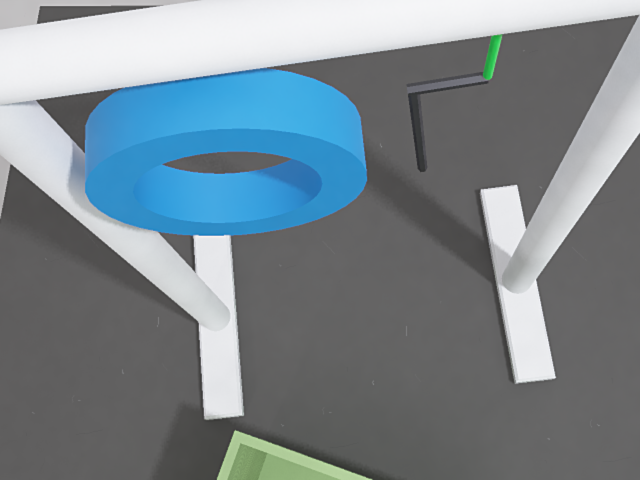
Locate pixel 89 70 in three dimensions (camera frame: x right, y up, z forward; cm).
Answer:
(-7.3, 5.4, 24.4)

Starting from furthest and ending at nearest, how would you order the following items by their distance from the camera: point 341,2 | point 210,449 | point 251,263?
point 251,263 → point 210,449 → point 341,2

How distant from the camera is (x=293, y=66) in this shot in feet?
2.311

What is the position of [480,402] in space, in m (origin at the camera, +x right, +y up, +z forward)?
(0.125, -0.126, 0.601)

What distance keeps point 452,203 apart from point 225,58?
1.419 feet

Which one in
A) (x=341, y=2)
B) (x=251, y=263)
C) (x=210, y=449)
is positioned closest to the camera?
(x=341, y=2)

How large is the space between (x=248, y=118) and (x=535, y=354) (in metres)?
0.405

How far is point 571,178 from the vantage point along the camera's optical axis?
1.284ft

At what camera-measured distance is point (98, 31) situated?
0.793ft

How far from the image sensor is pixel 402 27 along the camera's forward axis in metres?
0.239

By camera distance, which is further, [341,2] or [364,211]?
[364,211]

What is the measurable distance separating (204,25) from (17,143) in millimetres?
92

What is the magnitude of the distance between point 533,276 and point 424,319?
10.1 centimetres

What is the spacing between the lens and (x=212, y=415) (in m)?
0.604

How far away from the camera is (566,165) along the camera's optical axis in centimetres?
39.0

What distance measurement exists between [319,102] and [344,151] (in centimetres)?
2.0

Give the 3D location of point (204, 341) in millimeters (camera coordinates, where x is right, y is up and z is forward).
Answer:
(-93, -82, 622)

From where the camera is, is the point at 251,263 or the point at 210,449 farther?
the point at 251,263

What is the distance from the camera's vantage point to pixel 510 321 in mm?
606

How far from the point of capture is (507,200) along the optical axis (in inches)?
25.02

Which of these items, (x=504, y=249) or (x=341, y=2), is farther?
(x=504, y=249)

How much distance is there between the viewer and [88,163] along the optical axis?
28.9 cm

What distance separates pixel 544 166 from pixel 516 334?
0.493 ft
